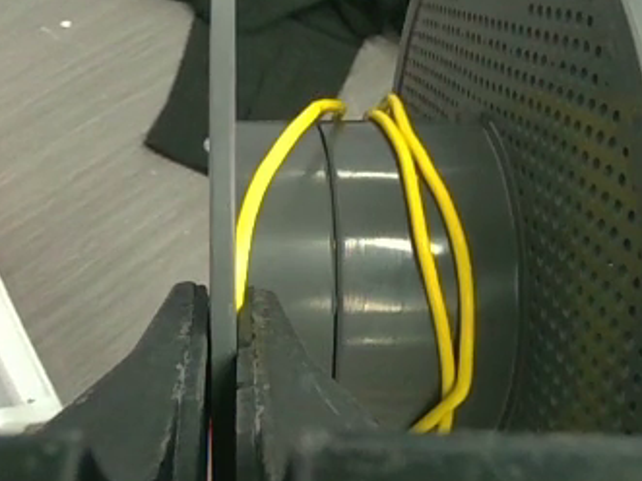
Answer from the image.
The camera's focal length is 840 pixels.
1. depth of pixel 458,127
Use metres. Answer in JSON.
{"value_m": 0.174}
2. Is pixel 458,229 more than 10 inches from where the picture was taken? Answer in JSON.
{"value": false}
